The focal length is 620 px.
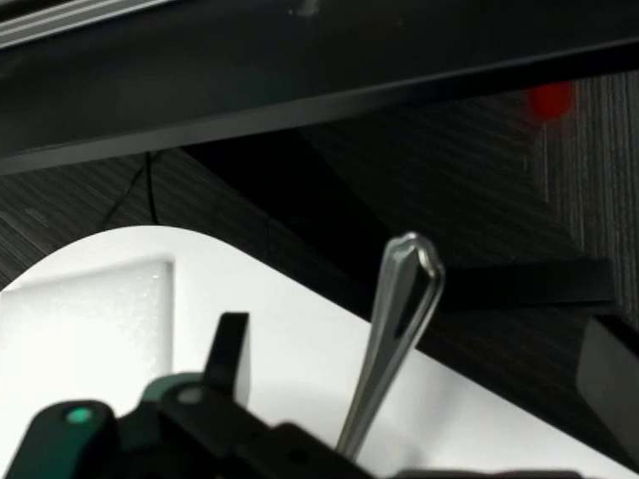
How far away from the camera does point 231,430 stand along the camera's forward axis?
3.90 inches

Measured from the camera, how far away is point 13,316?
0.35 metres

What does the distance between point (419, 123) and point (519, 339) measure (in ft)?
1.43

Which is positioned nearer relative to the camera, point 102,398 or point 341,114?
point 341,114

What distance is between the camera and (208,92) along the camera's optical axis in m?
0.23

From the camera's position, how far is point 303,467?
87 mm

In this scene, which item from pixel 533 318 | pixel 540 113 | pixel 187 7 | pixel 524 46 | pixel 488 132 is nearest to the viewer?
pixel 524 46

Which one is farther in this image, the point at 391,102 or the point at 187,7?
the point at 187,7

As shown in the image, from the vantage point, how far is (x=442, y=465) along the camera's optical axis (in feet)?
0.80

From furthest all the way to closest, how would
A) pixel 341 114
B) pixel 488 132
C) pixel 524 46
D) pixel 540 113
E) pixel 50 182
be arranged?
pixel 50 182 > pixel 488 132 > pixel 540 113 > pixel 341 114 > pixel 524 46

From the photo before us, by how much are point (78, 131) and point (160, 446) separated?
0.17 meters

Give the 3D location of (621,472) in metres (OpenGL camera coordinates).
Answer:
(0.107, -0.083, -0.220)

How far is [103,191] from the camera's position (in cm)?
144.6

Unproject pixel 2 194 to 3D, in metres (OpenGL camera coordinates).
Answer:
(-0.830, 0.119, -1.592)

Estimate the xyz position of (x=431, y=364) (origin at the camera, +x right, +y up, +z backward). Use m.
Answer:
(0.047, -0.052, -0.258)

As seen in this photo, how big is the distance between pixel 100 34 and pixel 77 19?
0.01 metres

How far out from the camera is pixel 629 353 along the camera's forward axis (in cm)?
13.9

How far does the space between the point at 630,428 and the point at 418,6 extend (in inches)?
5.42

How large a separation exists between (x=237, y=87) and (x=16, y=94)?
114 mm

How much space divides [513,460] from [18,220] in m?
1.55

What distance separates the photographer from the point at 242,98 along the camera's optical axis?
218 millimetres

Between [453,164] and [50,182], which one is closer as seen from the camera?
[453,164]

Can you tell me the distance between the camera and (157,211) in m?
1.35
